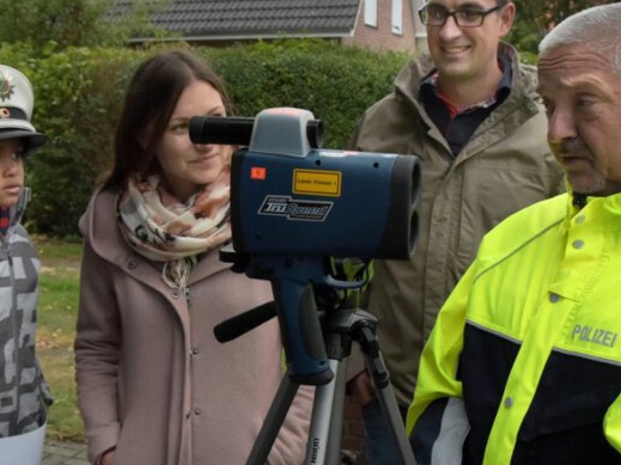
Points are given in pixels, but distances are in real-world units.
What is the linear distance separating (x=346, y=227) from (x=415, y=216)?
0.16 m

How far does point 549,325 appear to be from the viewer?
1.69 metres

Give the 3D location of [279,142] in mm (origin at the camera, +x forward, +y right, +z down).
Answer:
(1584, -50, -143)

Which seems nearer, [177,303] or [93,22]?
[177,303]

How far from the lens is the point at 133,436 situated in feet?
7.68

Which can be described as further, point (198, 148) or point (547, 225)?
point (198, 148)

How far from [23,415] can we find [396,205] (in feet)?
4.93

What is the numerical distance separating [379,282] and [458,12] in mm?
781

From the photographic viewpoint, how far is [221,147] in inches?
96.3

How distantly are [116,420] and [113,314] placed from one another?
0.26 meters

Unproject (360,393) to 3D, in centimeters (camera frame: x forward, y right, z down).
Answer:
(282, 14, 46)

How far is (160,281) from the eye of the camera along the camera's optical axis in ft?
7.71

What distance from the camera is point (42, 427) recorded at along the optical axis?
2.69 metres

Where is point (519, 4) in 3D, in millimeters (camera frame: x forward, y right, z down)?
(31214, 6532, -7131)

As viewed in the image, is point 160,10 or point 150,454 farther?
point 160,10

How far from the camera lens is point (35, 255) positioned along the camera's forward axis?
2.75 meters

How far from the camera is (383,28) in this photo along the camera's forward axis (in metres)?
25.5

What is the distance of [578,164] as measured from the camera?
5.57ft

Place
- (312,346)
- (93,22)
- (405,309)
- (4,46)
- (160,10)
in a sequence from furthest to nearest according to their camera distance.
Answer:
(160,10)
(93,22)
(4,46)
(405,309)
(312,346)

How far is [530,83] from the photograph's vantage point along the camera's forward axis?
2780 millimetres

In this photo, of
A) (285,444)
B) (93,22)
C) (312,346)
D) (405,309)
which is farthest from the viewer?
(93,22)

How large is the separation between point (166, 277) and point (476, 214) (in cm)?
87

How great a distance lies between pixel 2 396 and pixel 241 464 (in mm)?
692
